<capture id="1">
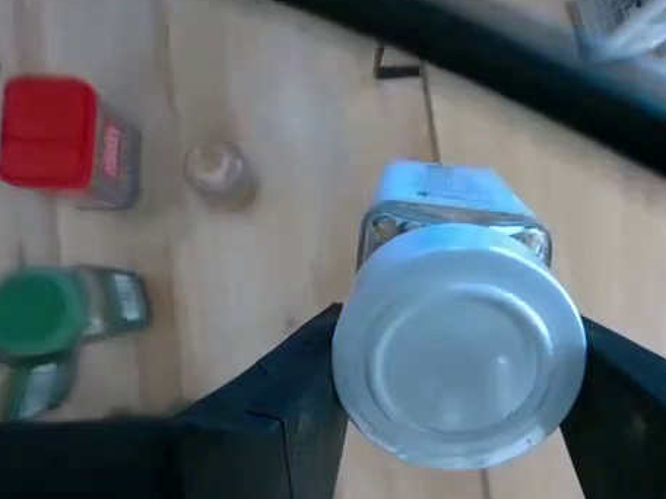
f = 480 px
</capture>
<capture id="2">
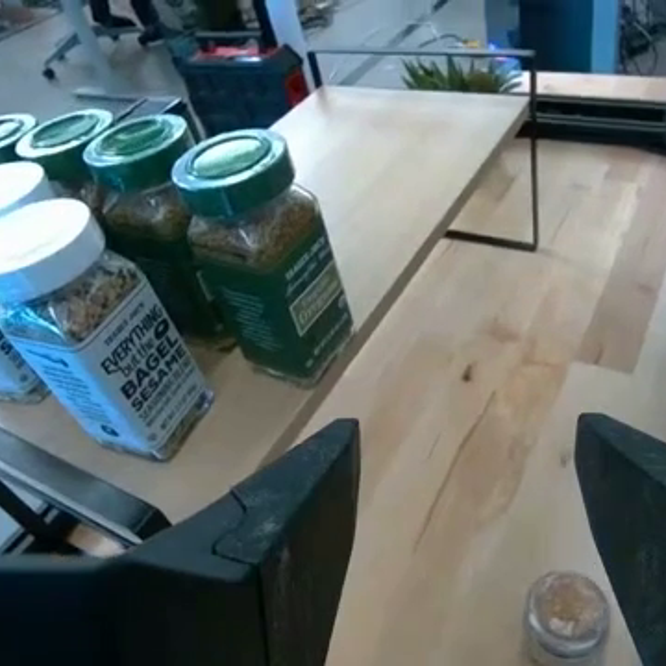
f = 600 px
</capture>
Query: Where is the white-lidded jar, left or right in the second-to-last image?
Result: right
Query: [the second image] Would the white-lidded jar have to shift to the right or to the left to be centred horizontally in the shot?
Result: right
